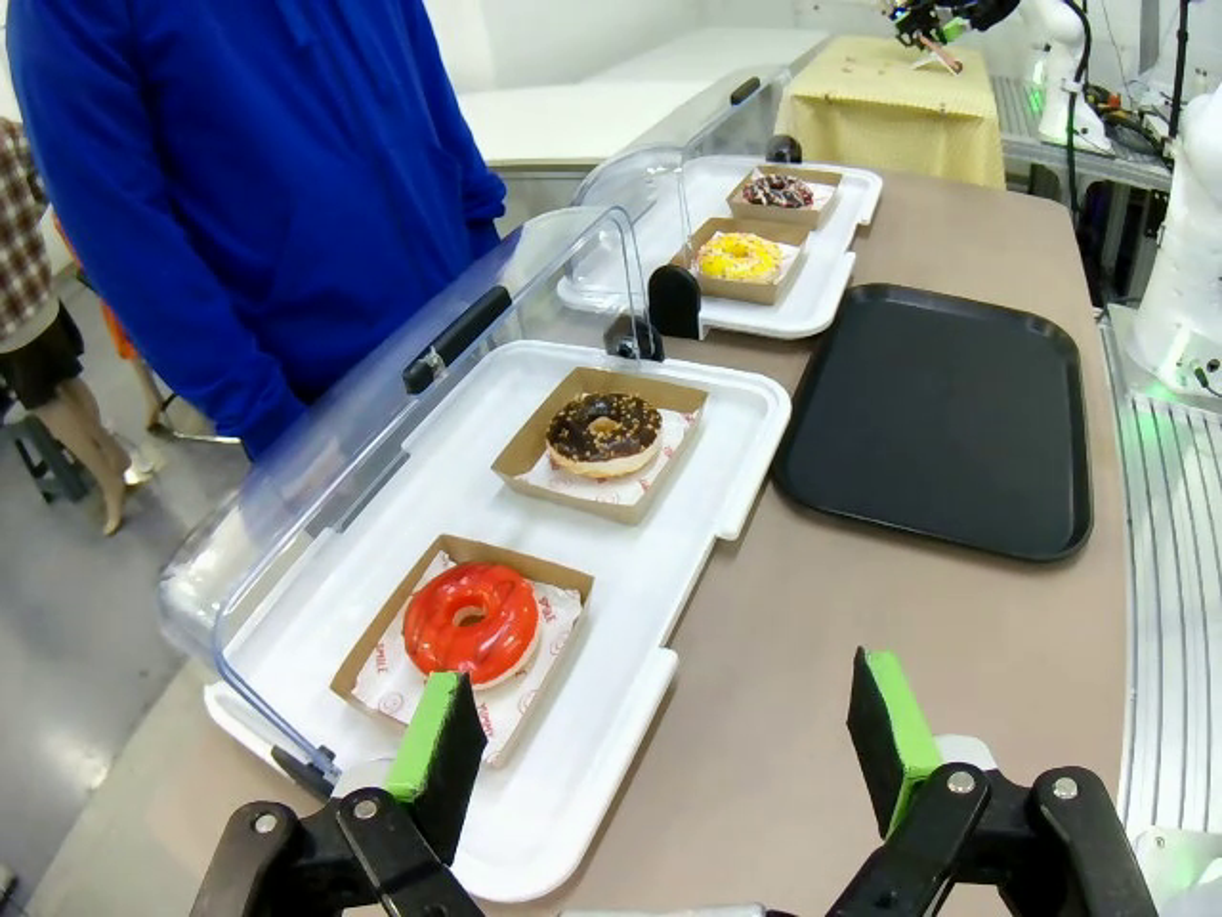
Prompt: If the goal is to get the black tray located at column 940, row 421 nearer the photo's vertical midline, should I tap its right or left side?
(A) left
(B) right
Response: B

Prompt: If someone who confuses left with right were asked to point at the object on the right here, which would they point at, the red donut located at column 472, row 619 or the yellow-iced donut located at column 732, row 256?
(A) the yellow-iced donut
(B) the red donut
Response: B

Prompt: A horizontal line sweeps up the photo from the bottom edge. Which of the red donut located at column 472, row 619 or the yellow-iced donut located at column 732, row 256 does it touch first?
(A) the red donut
(B) the yellow-iced donut
Response: A

Prompt: A robot ignoring depth compares the image sizes of the yellow-iced donut located at column 732, row 256 and the red donut located at column 472, row 619. Would it overestimate or underestimate the true size of the red donut located at column 472, row 619 relative to the yellow-iced donut located at column 732, row 256?
(A) underestimate
(B) overestimate
Response: B

Prompt: Reading the photo as a north-up map, which of the chocolate donut located at column 604, row 434 or the yellow-iced donut located at column 732, row 256 would you reach first when walking in from its southern edge?
(A) the chocolate donut
(B) the yellow-iced donut
Response: A

